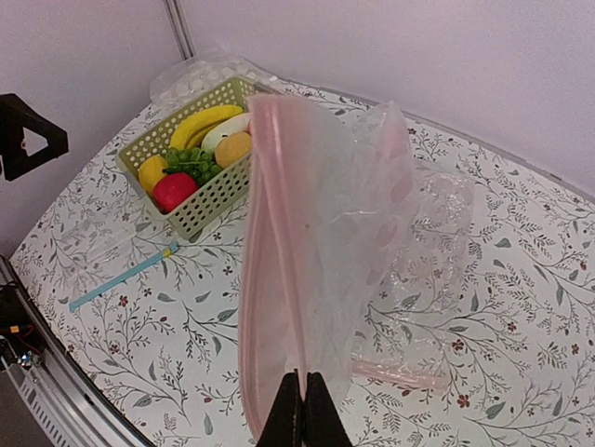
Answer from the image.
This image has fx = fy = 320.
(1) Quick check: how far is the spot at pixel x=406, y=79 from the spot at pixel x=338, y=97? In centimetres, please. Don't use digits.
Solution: Fifteen centimetres.
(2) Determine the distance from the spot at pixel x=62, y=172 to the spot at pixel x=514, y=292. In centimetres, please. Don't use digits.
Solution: Ninety-three centimetres.
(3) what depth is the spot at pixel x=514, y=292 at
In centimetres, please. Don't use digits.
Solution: Thirty-eight centimetres.
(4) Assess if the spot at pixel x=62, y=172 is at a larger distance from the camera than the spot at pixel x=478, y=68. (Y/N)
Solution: Y.
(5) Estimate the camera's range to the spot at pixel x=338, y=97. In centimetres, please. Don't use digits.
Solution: Sixty-four centimetres.
